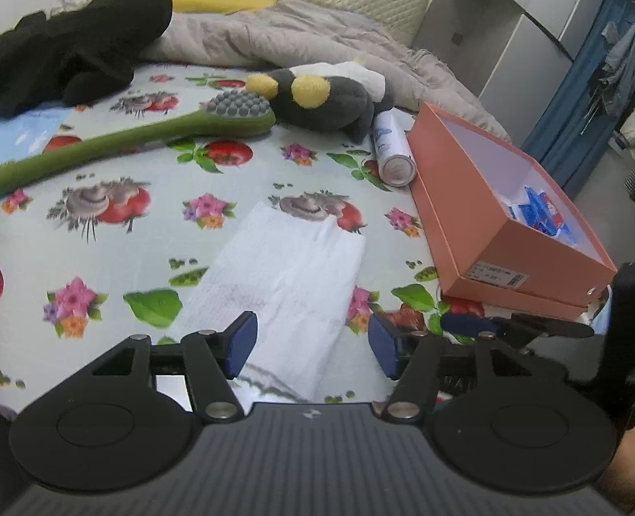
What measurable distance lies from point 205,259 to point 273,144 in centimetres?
23.7

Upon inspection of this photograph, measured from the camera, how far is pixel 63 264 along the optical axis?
207 mm

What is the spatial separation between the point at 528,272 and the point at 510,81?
6.708ft

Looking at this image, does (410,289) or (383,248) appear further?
(383,248)

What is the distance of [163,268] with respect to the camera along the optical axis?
24.6cm

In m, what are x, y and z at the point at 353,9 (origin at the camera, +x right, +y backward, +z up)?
(0.232, -1.450, 1.539)

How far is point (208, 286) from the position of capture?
0.822 ft

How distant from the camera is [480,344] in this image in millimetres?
89

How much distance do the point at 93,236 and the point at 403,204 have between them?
15.71 inches

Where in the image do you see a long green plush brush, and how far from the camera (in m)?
(149,136), 0.336 m

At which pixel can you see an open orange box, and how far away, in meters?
[499,231], 0.260 meters

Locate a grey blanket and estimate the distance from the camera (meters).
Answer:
(314, 37), 0.646 meters

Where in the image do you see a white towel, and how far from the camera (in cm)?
(289, 276), 28.7 cm

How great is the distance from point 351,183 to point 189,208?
0.753 ft

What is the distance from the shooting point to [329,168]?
1.445 feet

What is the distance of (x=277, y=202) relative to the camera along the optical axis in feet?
1.16

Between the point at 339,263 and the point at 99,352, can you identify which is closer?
the point at 99,352

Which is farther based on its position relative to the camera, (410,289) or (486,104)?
(486,104)

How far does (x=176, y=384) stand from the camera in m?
0.18

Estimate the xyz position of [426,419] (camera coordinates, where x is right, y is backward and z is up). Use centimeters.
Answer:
(2.4, -5.8, -3.5)

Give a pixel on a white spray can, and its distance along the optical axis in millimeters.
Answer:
(391, 151), 437 millimeters

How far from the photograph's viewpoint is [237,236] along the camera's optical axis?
0.30 metres
